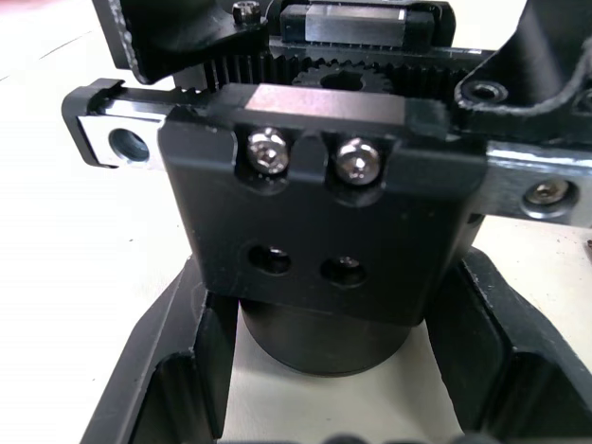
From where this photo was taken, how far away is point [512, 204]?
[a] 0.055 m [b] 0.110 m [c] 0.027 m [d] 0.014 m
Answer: [a]
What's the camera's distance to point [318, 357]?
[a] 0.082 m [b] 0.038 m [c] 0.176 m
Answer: [a]
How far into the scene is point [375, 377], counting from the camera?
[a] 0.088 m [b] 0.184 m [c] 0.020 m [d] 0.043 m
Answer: [a]
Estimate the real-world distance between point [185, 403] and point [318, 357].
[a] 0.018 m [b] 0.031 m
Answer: [b]
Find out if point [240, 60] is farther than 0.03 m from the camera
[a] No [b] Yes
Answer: [b]
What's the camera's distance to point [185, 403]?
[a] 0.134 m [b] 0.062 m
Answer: [b]
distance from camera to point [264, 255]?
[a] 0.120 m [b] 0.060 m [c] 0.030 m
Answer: [b]
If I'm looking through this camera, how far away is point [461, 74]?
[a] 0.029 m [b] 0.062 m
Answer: [b]
